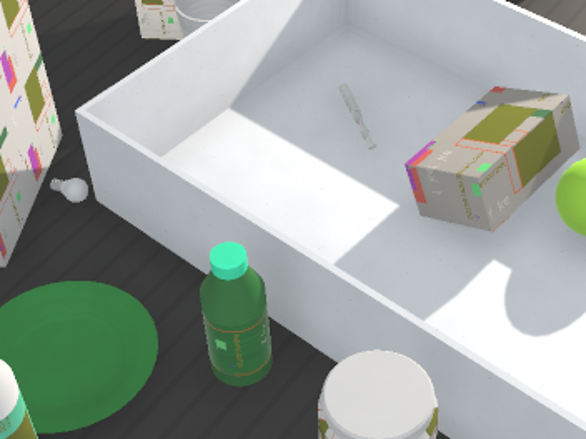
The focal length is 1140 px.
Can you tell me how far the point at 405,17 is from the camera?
129.5cm

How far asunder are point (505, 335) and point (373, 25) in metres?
0.466

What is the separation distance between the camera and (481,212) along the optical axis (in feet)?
3.497

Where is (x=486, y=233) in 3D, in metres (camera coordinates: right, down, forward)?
(0.191, 0.014, 1.117)

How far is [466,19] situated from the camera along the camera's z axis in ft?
4.033

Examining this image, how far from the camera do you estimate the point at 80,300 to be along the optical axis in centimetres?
106.9

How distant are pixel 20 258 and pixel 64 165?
0.442 ft

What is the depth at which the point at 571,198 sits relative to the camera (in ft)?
3.499

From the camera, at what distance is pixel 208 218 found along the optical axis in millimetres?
1030

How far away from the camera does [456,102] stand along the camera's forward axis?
1257 millimetres

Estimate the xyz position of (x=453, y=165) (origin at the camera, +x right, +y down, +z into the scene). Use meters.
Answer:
(0.152, -0.051, 1.075)

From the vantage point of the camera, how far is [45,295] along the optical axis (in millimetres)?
1073

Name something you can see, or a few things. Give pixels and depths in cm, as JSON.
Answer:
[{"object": "plate", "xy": [74, 351], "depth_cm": 103.6}]
